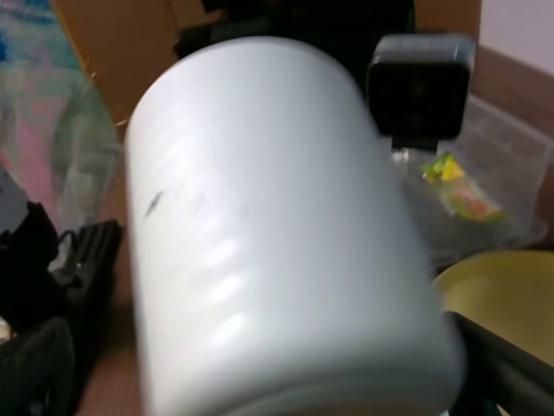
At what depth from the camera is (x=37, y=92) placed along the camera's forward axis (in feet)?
3.00

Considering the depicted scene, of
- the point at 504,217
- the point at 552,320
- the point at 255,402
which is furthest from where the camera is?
the point at 504,217

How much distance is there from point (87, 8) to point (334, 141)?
3.057 feet

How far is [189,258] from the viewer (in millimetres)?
75

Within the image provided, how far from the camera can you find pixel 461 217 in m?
0.47

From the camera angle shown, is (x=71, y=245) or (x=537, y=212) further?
(x=71, y=245)

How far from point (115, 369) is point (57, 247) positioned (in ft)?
0.46

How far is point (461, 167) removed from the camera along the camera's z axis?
53.2cm

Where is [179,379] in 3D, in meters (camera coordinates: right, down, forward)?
(-0.016, 0.028, 0.066)

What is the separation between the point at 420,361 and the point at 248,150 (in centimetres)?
4.9

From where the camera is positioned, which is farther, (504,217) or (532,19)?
(532,19)

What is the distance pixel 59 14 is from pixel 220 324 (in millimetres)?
982

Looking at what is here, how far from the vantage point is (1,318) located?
372mm

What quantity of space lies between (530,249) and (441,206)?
10.0 centimetres

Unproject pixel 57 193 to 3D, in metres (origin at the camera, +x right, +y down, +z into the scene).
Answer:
(-0.587, -0.038, 1.037)

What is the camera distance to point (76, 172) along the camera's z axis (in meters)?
1.02

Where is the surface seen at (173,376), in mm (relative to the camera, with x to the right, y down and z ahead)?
(-17, 28, 67)

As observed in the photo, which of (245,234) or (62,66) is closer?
(245,234)

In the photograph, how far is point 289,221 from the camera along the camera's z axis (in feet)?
0.24

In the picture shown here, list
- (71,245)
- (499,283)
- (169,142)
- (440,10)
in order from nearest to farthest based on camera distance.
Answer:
(169,142) → (499,283) → (71,245) → (440,10)

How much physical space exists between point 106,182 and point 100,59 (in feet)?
1.06

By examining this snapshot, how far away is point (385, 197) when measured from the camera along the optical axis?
8.5cm

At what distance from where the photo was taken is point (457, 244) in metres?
0.44
